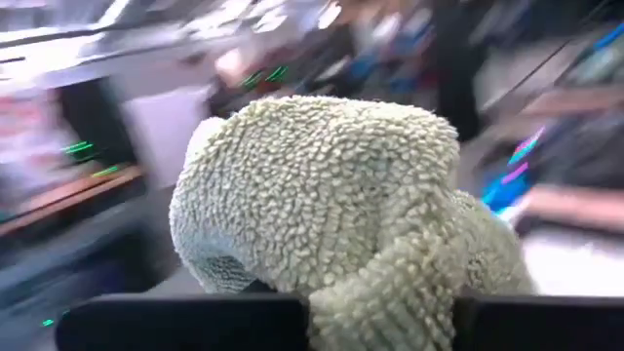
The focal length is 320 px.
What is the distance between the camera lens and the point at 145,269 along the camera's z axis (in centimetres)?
240.2

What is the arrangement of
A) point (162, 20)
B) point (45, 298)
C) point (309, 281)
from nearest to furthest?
point (309, 281)
point (45, 298)
point (162, 20)

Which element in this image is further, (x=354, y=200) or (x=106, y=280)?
(x=106, y=280)

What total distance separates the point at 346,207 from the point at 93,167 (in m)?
2.843

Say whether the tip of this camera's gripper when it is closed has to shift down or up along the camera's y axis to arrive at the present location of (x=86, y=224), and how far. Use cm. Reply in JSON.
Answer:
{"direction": "down", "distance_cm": 31.2}

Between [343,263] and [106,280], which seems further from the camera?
[106,280]

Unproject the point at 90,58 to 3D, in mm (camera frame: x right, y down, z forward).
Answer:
(-1923, -1036, 2678)

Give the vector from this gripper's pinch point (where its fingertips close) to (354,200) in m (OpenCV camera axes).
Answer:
(-0.001, -0.014, -0.035)

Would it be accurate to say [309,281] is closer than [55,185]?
Yes

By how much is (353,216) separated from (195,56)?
342.6 centimetres

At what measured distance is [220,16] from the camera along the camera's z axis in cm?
314.2

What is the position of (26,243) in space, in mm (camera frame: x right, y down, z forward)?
(-1927, 433, 2093)

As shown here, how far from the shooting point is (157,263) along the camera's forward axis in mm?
2451

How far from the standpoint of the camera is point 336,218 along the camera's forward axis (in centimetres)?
7.4

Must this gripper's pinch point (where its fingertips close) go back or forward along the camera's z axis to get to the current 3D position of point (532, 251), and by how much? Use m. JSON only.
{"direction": "forward", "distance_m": 0.554}

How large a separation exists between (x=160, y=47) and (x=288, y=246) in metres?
3.416

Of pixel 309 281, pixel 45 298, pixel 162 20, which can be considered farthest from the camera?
pixel 162 20

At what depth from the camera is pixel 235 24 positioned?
3.214 m

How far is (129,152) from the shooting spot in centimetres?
246.0

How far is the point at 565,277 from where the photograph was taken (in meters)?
0.581

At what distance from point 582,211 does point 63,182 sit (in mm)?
2907

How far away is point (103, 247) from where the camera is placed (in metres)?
2.281

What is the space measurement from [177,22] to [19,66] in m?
1.292

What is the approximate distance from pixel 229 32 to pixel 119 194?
6.237 ft

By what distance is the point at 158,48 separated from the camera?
2.907 meters

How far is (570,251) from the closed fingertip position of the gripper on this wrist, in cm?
74.5

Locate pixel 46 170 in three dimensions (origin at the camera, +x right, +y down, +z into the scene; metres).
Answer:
(-1.930, -0.062, 2.247)
